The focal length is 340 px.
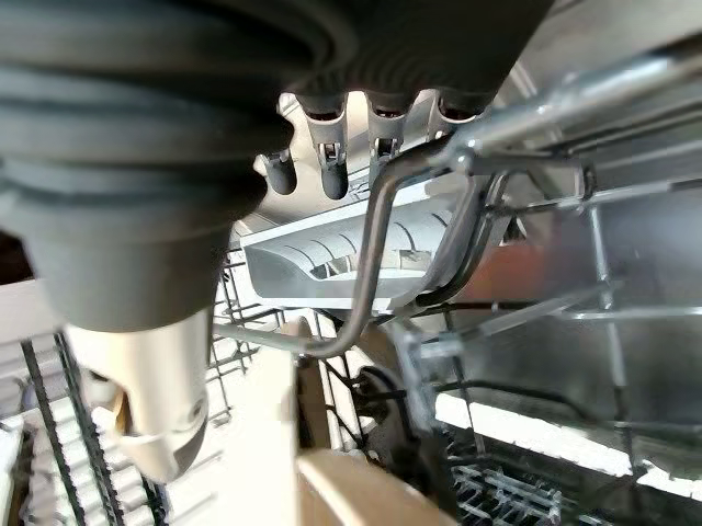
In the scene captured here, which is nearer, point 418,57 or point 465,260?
point 418,57

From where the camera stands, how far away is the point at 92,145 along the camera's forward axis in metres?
0.046

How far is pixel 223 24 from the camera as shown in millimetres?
43

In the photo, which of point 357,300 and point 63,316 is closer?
point 63,316

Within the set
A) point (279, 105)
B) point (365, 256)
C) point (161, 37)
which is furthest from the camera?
point (365, 256)

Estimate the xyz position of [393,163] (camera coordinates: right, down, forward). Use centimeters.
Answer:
(1.5, -2.8, 8.6)

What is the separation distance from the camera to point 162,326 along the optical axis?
0.077 metres

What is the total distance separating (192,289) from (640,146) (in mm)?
261

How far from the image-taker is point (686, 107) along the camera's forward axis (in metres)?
0.176

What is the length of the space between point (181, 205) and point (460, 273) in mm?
110

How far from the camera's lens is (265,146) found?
62mm

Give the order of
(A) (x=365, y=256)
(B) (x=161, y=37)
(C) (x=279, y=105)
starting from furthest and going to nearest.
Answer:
(A) (x=365, y=256)
(C) (x=279, y=105)
(B) (x=161, y=37)

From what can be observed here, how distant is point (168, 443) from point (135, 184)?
0.283 feet

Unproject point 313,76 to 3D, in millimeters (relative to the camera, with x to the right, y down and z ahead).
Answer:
(-4, -38, 65)

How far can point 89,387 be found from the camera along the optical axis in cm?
8.8

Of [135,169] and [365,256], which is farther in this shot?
[365,256]

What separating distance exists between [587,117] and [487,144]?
18 millimetres

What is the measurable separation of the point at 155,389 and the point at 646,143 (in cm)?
27.7

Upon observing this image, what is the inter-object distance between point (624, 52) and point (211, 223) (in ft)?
0.788

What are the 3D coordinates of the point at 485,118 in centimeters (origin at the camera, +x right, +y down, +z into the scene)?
(3.3, -3.4, 7.5)

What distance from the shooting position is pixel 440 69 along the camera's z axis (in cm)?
7.1

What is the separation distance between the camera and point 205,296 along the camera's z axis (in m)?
0.079

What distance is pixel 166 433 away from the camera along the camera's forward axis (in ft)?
0.336
